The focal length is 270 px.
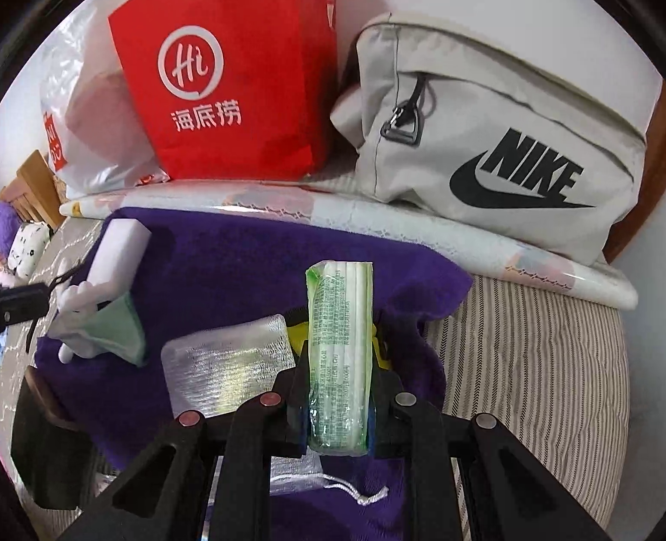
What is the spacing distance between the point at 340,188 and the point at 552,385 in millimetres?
287

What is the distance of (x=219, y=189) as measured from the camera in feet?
0.747

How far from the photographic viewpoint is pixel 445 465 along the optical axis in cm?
4.8

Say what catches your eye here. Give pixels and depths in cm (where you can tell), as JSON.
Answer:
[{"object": "rolled sheet", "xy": [418, 229], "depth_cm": 19.2}, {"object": "grey Nike bag", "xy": [496, 152], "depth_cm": 15.7}, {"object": "dark green box", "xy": [45, 452]}, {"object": "white foam block", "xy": [117, 251], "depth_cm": 18.3}, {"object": "clear mesh pouch", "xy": [230, 367]}, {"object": "mint cloth", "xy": [117, 327], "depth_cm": 15.8}]

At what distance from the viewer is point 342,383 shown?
0.279 feet

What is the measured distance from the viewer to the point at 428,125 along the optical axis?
172mm

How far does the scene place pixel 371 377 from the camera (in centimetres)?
8.9

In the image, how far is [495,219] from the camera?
186 millimetres

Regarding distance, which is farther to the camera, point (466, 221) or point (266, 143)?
point (266, 143)

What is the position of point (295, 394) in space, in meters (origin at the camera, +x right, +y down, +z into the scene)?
(-0.013, 0.041, 0.081)

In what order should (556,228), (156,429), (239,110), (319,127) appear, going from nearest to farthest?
(156,429) < (556,228) < (239,110) < (319,127)

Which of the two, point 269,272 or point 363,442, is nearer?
point 363,442

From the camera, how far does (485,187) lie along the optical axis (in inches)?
6.91

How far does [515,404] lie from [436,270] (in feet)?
0.410

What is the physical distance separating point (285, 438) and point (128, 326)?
183mm

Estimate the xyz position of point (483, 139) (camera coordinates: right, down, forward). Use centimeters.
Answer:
(11.1, -9.9, 15.6)

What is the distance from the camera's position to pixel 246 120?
219mm

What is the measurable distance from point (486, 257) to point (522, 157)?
0.286 feet
